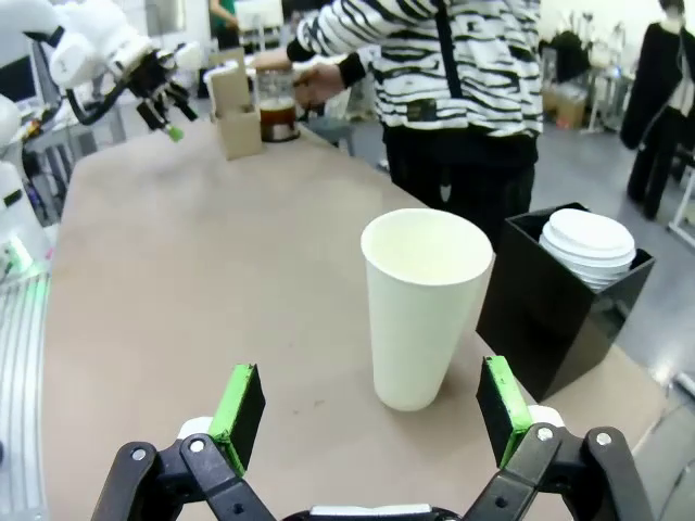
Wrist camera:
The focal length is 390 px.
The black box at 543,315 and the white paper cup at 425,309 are 13.6 centimetres apart.
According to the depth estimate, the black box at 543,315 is 31.0 centimetres from the camera.
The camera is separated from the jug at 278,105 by 83.3 centimetres.
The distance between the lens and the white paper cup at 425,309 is 24.5 centimetres.
